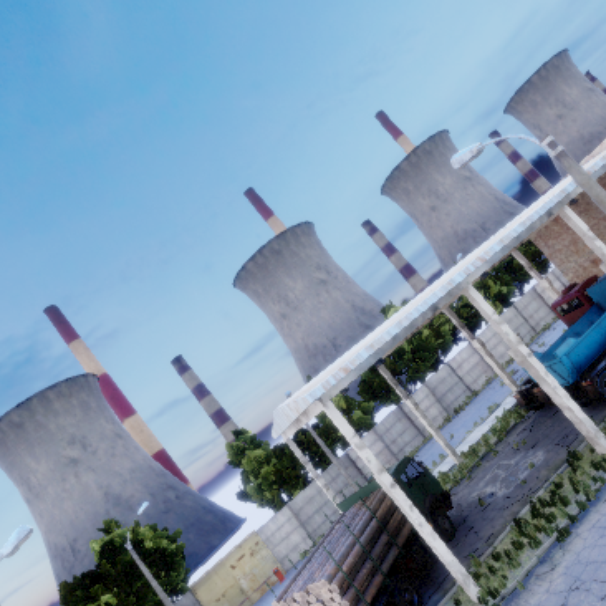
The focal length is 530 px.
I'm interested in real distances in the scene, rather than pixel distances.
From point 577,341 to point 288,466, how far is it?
90.9ft

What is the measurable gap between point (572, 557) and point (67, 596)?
33222 millimetres

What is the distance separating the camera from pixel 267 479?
4899 centimetres

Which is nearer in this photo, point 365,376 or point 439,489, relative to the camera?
point 439,489

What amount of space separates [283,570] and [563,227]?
31.2 metres

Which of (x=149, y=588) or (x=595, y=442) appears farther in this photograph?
(x=149, y=588)

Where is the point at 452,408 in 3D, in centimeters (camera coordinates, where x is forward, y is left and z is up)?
(4521, -1315, -913)

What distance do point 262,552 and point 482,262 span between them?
30.4 metres

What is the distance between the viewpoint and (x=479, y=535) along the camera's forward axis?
2037cm

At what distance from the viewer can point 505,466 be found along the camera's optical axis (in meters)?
24.9

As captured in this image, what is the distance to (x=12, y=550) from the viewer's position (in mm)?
14402

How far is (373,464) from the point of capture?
16992 mm

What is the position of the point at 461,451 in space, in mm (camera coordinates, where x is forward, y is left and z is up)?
(33231, -10194, -9456)

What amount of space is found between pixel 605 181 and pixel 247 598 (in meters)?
35.2

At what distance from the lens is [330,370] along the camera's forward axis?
20.6 metres

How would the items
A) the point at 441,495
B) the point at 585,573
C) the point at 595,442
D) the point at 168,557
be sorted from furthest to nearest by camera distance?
the point at 168,557, the point at 441,495, the point at 595,442, the point at 585,573

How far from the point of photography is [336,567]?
17366 mm

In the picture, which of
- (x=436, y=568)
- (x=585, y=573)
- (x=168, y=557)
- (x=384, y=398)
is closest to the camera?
(x=585, y=573)

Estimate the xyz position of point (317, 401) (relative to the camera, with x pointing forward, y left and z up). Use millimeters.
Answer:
(17736, -544, -3299)

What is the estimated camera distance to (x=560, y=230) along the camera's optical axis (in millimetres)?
32170

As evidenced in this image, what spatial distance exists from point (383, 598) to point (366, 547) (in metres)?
1.66

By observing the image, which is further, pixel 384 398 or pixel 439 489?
pixel 384 398

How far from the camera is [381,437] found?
43597 mm
